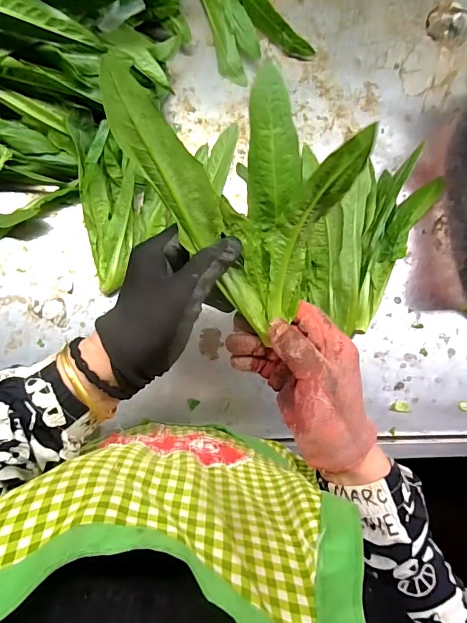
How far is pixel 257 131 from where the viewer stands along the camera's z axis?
0.287 metres

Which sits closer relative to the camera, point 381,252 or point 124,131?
point 124,131

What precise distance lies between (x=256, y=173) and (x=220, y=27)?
297 mm

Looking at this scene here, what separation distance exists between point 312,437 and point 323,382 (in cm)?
4.6

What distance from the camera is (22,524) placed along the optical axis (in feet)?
0.598

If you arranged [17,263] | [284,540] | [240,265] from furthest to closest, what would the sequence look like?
[17,263], [240,265], [284,540]

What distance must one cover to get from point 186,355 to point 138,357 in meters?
0.204

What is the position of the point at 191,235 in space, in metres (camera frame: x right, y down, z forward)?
(-0.031, -0.057, 0.303)

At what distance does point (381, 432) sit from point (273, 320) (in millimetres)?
270

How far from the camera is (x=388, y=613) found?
20.5 centimetres

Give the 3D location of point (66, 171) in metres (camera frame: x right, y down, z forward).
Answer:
(-0.184, -0.155, 0.449)

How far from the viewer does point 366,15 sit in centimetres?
51.6

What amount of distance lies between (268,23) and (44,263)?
388 millimetres

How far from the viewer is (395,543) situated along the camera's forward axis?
0.295 metres

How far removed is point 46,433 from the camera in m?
0.280

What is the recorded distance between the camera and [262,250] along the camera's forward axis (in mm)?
317

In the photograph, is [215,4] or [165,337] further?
[215,4]

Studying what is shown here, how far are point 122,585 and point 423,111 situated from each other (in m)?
0.585

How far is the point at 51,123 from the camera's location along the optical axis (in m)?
0.417

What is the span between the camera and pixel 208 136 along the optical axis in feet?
1.621

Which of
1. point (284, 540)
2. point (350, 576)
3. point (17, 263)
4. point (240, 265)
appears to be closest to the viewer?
point (350, 576)

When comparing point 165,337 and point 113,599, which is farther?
point 165,337

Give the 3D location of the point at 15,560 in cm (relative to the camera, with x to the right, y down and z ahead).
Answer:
(-9.0, 10.2, 16.7)
